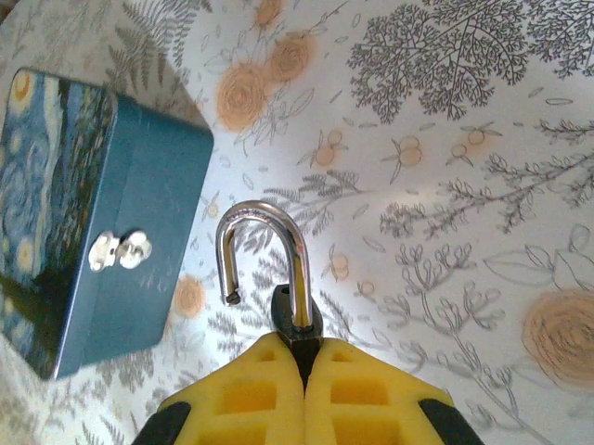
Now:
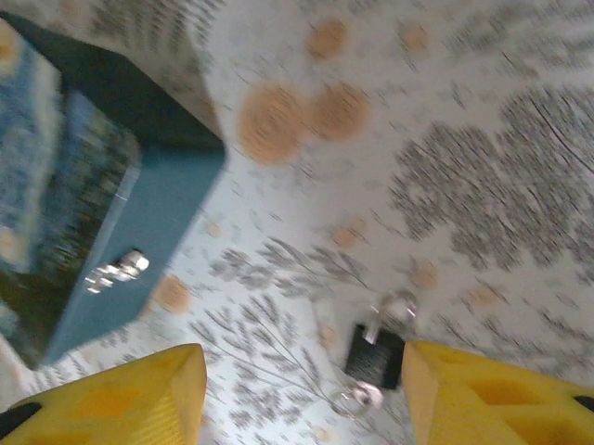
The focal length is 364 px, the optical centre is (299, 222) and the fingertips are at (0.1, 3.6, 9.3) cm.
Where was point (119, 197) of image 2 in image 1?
[104, 146]
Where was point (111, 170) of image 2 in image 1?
[98, 128]
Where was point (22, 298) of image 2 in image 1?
[36, 302]
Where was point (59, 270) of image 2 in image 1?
[65, 248]
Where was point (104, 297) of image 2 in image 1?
[112, 286]
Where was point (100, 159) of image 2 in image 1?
[90, 126]
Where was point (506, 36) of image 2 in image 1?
out of view
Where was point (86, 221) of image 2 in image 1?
[83, 186]
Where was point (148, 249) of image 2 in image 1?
[152, 232]
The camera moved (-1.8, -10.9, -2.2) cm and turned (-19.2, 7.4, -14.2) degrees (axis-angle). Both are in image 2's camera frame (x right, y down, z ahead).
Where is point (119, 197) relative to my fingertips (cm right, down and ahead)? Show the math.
In image 1: (104, 146)
Lens distortion: small
Without the rotation = (104, 146) rotated by (19.2, -7.4, 14.2) degrees = (46, -79)
Parallax in y = -79 − 197 = -276 px
Pixels from centre = -79 − 222 = -301 px
Depth = (focal length × move down − pixels from centre × move ahead) / parallax = (364 × (-10.9) − (-301) × (-2.2)) / (-276) = (-3967.6 − 662.2) / (-276) = -4629.8 / (-276) = 16.8 cm
Right of the camera = (x − centre x) × depth / focal length = (119 − 299) × 16.8 / 364 = -8.3 cm
Down from the camera = (y − centre y) × depth / focal length = (197 − 222) × 16.8 / 364 = -1.2 cm
Offset = (right, down, depth) − fingertips = (-8.3, -1.2, 16.8) − (0.1, 3.6, 9.3) = (-8.4, -4.8, 7.5) cm
Between the fingers? no
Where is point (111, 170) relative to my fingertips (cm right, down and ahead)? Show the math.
In image 1: (98, 128)
Lens distortion: small
Without the rotation = (98, 128) rotated by (19.2, -7.4, 14.2) degrees = (38, -110)
Parallax in y = -110 − 170 = -280 px
Pixels from centre = -110 − 222 = -332 px
Depth = (focal length × move down − pixels from centre × move ahead) / parallax = (364 × (-10.9) − (-332) × (-2.2)) / (-280) = (-3967.6 − 730.4) / (-280) = -4698 / (-280) = 16.8 cm
Right of the camera = (x − centre x) × depth / focal length = (111 − 299) × 16.8 / 364 = -8.7 cm
Down from the camera = (y − centre y) × depth / focal length = (170 − 222) × 16.8 / 364 = -2.4 cm
Offset = (right, down, depth) − fingertips = (-8.7, -2.4, 16.8) − (0.1, 3.6, 9.3) = (-8.8, -6.0, 7.5) cm
Between the fingers? no
